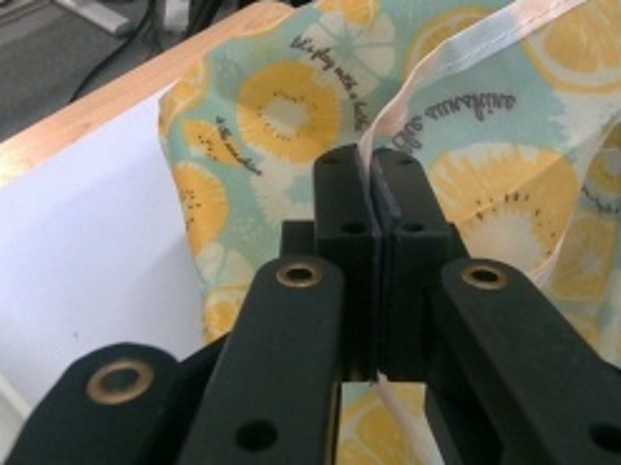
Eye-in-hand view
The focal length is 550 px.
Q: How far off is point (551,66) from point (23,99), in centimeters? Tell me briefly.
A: Just about 150.6 cm.
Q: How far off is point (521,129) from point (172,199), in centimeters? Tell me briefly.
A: Just about 28.0 cm.
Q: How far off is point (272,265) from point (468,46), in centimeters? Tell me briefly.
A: Just about 11.1 cm.
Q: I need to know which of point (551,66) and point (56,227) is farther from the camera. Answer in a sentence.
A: Point (56,227), it's more distant.
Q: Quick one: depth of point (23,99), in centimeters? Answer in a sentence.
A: The camera is 139.8 cm from point (23,99).
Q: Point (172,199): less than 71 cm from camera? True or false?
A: true
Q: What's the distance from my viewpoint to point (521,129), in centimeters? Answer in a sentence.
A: Its depth is about 15.8 cm.
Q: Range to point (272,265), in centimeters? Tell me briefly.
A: Close to 8.1 cm.
